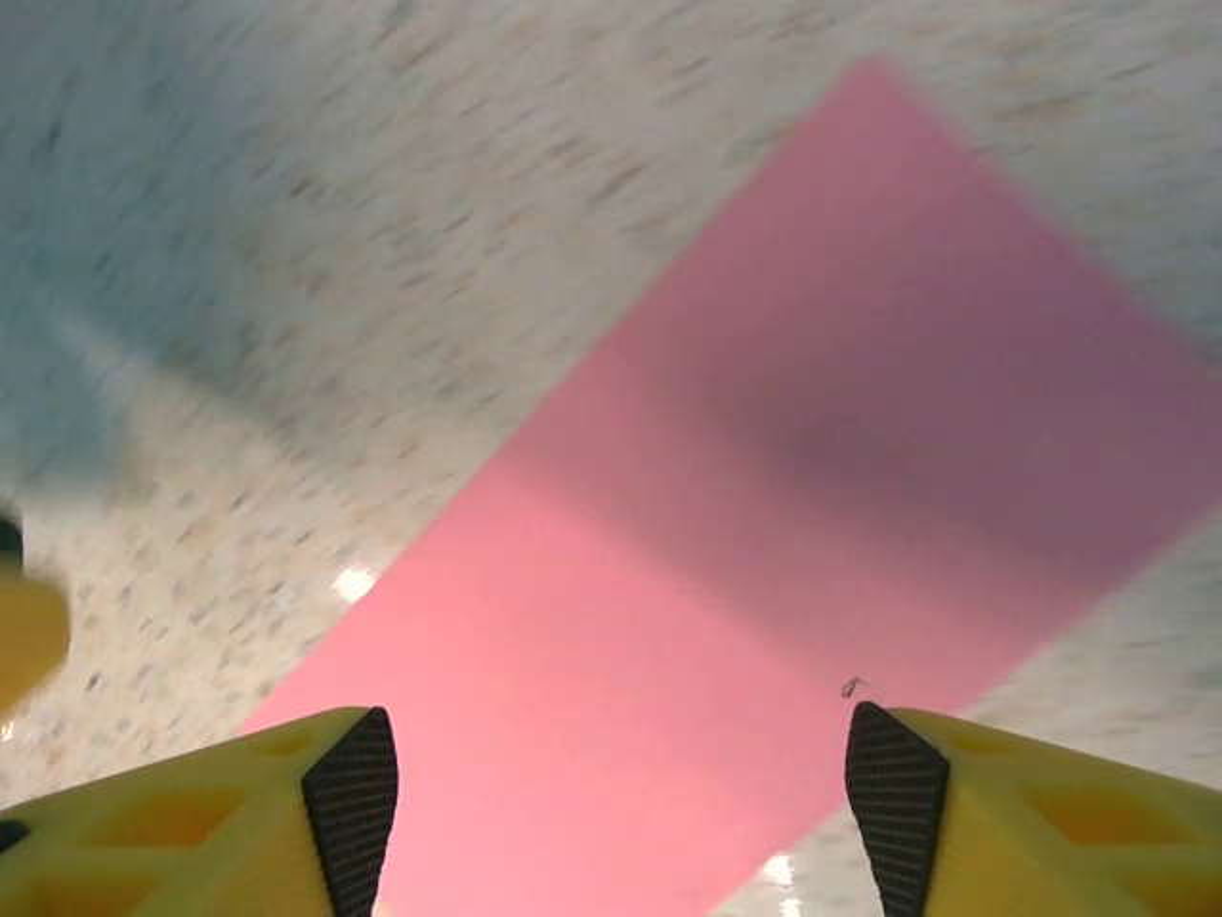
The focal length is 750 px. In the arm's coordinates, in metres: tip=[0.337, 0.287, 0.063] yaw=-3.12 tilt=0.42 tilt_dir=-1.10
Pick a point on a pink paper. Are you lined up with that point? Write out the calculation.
Pink paper: at (884, 434)
Where the gripper would land: (677, 618)
Gap right in the picture ≈ 0.038 m
Gap up in the picture ≈ 0.035 m
Picture right, in the arm's axes = (cos(yaw), sin(yaw)) = (cos(-3.12), sin(-3.12)) = (-1.000, -0.022)
Picture up, in the arm's axes = (-sin(yaw), cos(yaw)) = (0.022, -1.000)
Move = gap right × picture right + gap up × picture up = 0.038 × (-1.000, -0.022) + 0.035 × (0.022, -1.000) = (-0.037, -0.036) m
New position = tip + move = (0.337, 0.287) + (-0.037, -0.036) = (0.300, 0.251) m
Distance to move = √((-0.037)² + (-0.036)²) = 0.052 m
Lined up (within 0.02 m)? 0.052 ≥ 0.02, so no
